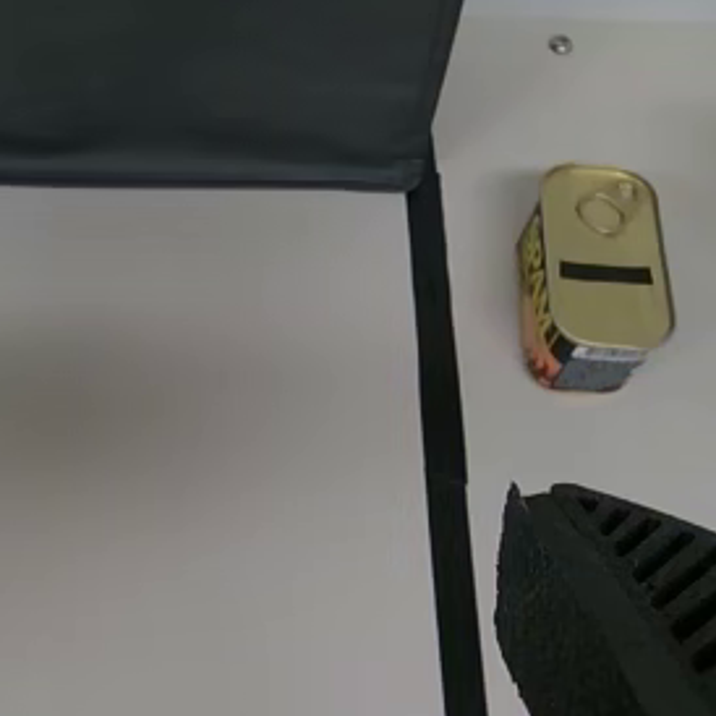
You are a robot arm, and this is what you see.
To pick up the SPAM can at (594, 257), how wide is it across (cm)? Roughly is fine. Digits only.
6
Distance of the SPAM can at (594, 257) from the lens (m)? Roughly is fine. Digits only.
0.47
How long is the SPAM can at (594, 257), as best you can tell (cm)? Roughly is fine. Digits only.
11
